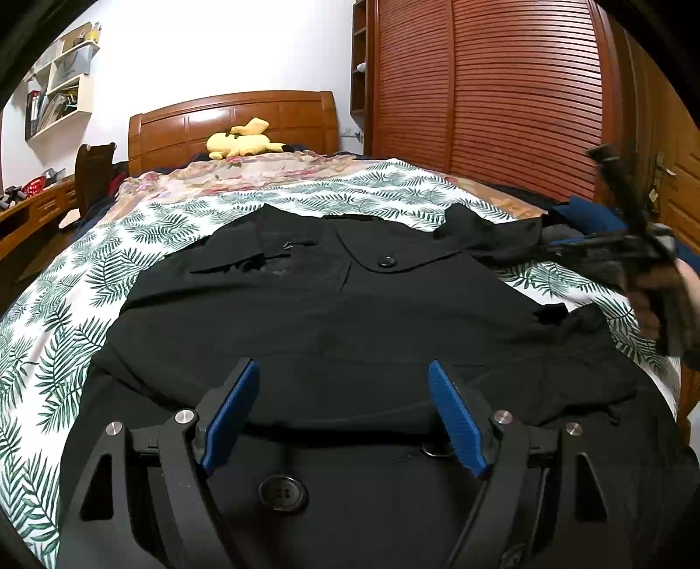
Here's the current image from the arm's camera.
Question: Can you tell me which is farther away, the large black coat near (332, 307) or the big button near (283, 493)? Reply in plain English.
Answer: The more distant is the large black coat.

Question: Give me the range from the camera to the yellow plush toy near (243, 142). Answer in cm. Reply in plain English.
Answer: Depth: 122.1 centimetres.

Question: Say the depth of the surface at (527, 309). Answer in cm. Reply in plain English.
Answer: I'd say 23.2 centimetres.

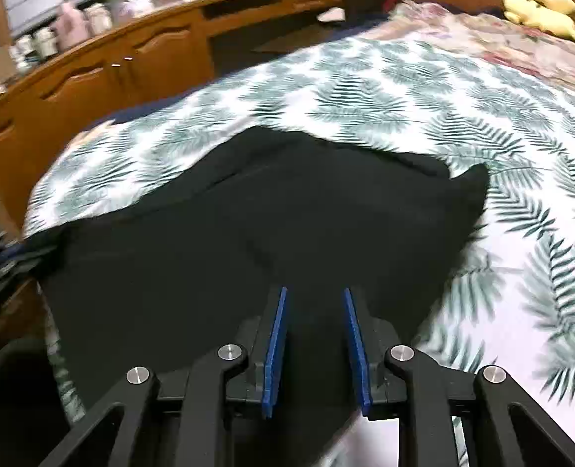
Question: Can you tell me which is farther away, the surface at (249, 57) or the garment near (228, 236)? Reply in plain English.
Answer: The more distant is the surface at (249, 57).

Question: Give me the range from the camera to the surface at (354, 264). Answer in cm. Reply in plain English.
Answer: Depth: 14.8 centimetres.

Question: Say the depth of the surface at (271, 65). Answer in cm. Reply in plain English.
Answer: I'd say 65.4 centimetres.

